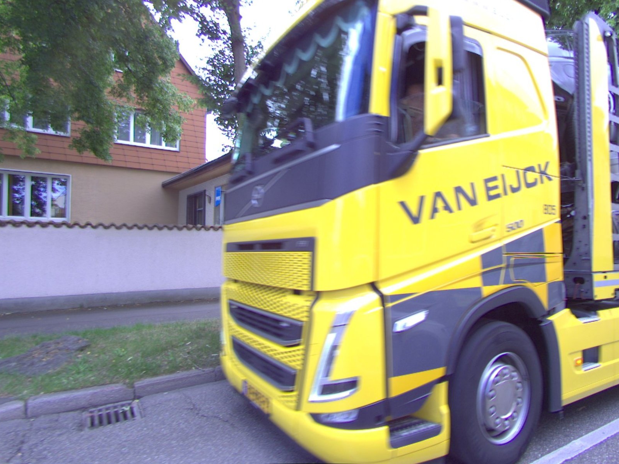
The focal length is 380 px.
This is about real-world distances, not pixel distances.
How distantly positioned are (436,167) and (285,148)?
2.29 meters

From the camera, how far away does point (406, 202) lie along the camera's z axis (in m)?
2.40

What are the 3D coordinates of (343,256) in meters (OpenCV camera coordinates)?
(0.25, 0.18, 2.82)

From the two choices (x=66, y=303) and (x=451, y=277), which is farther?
(x=66, y=303)

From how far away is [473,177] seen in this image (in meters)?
2.56

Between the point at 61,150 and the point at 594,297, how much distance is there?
1796 centimetres

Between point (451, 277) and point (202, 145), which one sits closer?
point (451, 277)

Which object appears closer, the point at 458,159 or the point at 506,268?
the point at 458,159

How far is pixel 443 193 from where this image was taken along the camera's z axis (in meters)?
2.46

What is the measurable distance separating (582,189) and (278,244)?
10.1 feet

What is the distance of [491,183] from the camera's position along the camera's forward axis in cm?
266

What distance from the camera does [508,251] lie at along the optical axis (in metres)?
2.75

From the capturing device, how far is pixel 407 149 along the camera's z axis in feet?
7.92

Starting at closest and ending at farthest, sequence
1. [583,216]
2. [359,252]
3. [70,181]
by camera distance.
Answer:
[359,252] → [583,216] → [70,181]

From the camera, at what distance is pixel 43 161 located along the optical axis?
15414 mm

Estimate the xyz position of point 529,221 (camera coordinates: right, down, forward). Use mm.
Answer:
(1696, -79, 2907)

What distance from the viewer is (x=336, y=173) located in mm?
2888

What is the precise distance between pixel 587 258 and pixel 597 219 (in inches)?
14.2

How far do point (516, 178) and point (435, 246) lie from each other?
1.01 meters

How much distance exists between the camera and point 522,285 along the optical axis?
9.00 ft

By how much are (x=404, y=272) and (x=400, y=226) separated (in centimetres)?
28

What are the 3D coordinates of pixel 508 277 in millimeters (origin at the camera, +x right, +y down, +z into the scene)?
(1444, 315, 2743)

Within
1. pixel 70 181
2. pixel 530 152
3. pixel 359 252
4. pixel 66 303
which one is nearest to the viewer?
pixel 359 252
